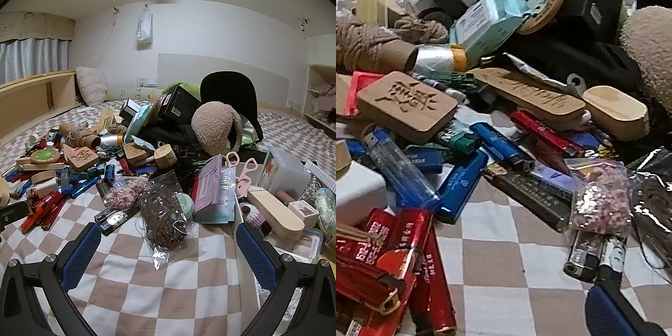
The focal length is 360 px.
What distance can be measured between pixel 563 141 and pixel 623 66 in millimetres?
171

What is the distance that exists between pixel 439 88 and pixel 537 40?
15.5cm

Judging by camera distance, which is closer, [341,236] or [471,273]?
[341,236]

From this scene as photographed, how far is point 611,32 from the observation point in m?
0.451

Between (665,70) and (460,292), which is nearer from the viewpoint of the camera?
(460,292)

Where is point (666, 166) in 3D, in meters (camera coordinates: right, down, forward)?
(0.147, -0.002, 0.296)

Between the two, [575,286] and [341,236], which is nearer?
[341,236]

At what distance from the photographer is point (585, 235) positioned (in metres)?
0.249

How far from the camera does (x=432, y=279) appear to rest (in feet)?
0.628

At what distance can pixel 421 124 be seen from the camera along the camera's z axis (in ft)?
0.916

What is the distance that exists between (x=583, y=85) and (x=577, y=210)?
0.668 feet

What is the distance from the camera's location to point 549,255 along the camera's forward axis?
236mm

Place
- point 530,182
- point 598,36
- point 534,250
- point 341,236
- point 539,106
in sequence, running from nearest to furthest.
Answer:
point 341,236 < point 534,250 < point 530,182 < point 539,106 < point 598,36

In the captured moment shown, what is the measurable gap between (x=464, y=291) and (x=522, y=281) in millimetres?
38

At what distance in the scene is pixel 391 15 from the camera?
1.722 feet

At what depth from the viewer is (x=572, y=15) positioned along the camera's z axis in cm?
39.5

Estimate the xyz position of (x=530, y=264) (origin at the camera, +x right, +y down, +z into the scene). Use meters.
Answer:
(0.018, 0.062, 0.226)

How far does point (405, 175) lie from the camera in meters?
0.240

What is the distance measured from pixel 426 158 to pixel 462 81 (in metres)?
0.157

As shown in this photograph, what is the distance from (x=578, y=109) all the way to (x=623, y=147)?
5.6cm

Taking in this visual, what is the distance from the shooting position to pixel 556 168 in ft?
1.058

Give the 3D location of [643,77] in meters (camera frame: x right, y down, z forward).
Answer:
(0.178, -0.113, 0.413)

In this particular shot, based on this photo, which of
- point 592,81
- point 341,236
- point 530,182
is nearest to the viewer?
point 341,236
